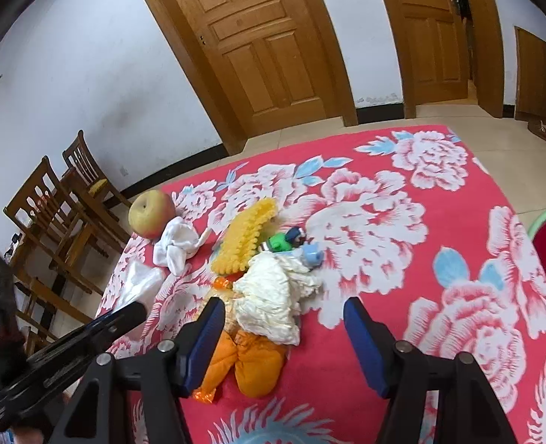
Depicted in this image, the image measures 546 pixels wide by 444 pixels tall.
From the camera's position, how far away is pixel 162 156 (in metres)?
1.78

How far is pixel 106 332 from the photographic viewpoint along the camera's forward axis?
11.7 centimetres

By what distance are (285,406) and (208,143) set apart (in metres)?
1.81

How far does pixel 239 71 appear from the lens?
55.70 inches

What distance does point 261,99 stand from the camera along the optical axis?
62.21 inches

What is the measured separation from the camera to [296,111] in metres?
1.61

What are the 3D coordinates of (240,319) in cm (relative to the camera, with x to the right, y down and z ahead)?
(-2.2, 6.4, 14.3)

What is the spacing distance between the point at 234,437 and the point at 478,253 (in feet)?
0.80

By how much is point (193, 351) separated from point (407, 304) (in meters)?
0.14

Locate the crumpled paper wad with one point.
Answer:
(272,300)

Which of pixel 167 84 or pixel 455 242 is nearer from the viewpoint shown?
pixel 455 242

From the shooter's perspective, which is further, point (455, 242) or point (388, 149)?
point (388, 149)

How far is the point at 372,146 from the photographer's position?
0.926 ft

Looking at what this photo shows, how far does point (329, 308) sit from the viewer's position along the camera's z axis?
0.16 meters

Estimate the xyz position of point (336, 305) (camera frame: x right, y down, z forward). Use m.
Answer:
(0.047, 0.062, 0.160)

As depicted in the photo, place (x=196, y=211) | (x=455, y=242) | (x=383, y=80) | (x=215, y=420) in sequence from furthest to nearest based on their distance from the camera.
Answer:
(x=383, y=80) > (x=196, y=211) > (x=455, y=242) > (x=215, y=420)

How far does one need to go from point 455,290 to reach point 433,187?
11.9cm

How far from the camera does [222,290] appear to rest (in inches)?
7.52
